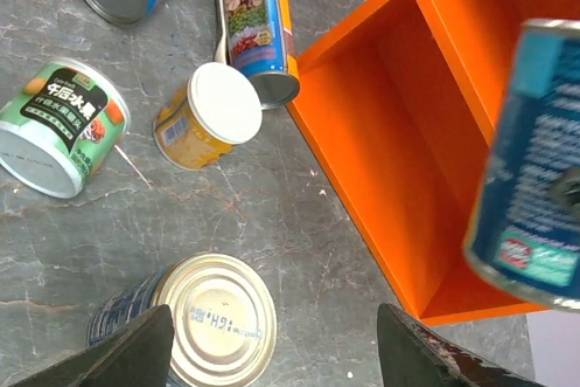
(1) Reading the image from right to left, which do you come to first, the green-labelled can at (56, 126) or the yellow white-lidded can at (209, 115)?
Solution: the yellow white-lidded can
(2) Numbering them 1 and 2 from the right in this photo, which gets number 1, the green-labelled can at (56, 126) or the yellow white-lidded can at (209, 115)?
Solution: the yellow white-lidded can
